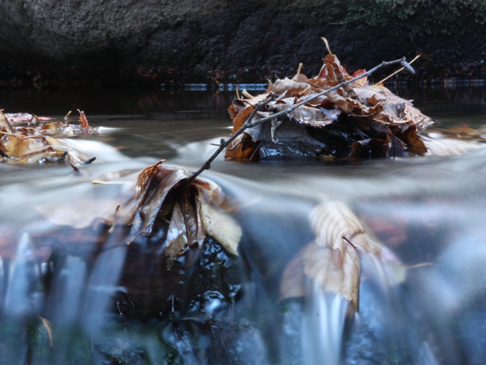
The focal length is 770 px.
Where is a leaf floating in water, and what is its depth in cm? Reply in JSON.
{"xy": [337, 255], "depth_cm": 96.9}
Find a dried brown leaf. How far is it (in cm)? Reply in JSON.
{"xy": [160, 196], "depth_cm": 100.1}
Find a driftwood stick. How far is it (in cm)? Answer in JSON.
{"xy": [288, 110], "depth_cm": 105.1}
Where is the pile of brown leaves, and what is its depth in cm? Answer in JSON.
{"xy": [328, 119], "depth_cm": 137.6}
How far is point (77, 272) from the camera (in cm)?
96.1
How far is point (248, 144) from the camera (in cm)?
144.2
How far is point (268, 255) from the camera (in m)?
0.980
